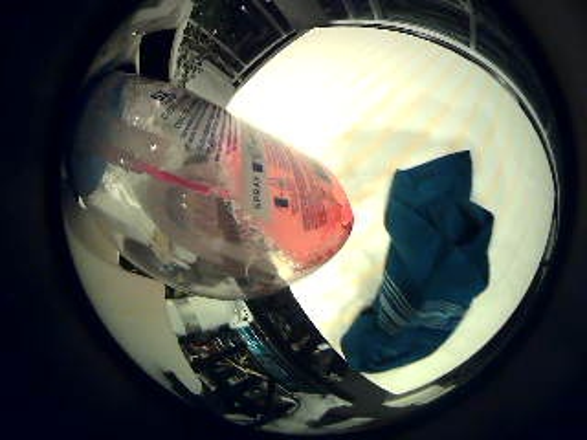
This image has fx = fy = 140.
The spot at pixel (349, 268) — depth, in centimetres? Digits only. 24.3
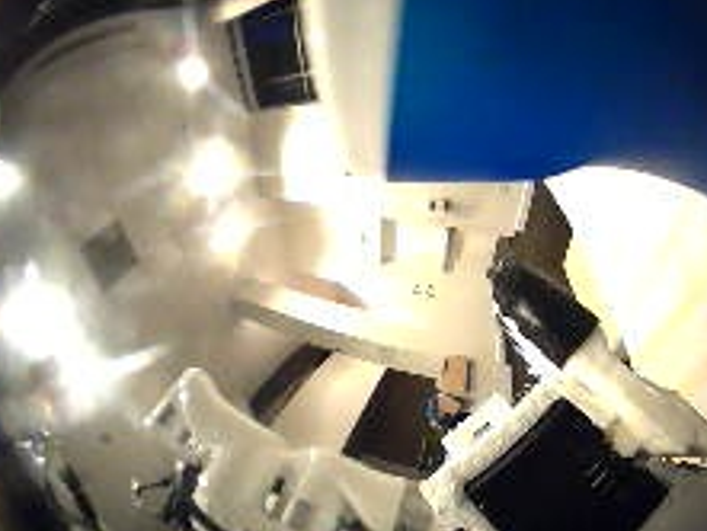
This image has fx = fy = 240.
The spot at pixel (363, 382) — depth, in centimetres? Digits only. 420.9
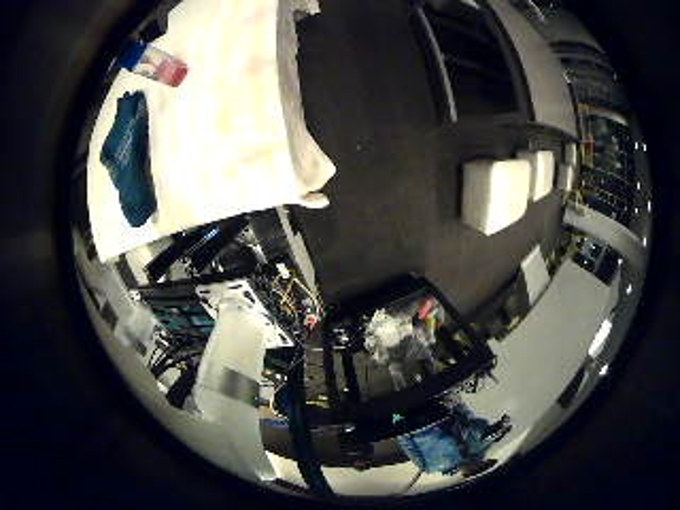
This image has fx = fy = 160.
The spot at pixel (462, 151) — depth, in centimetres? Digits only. 100.1
